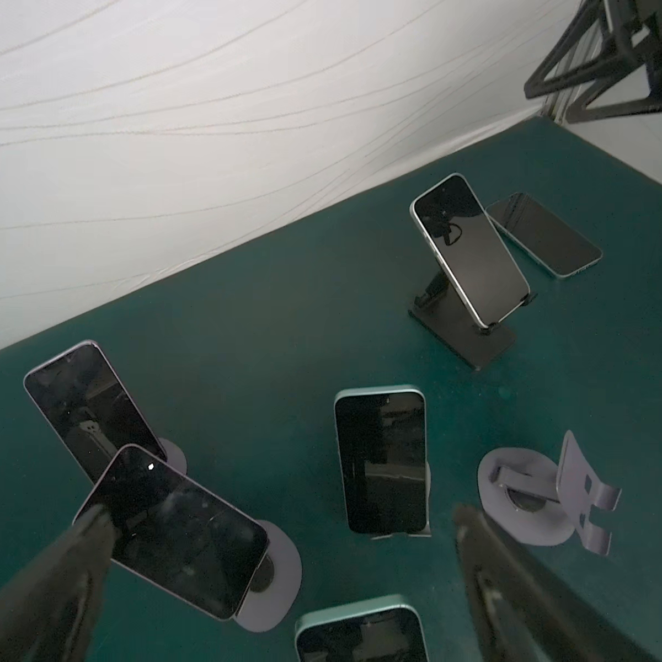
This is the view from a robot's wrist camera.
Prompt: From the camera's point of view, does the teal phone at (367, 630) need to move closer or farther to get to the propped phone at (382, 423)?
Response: Farther

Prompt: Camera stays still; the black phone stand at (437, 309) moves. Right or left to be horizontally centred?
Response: Left

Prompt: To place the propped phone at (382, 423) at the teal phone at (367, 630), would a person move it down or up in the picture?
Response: Down

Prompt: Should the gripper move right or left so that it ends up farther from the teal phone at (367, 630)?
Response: Left

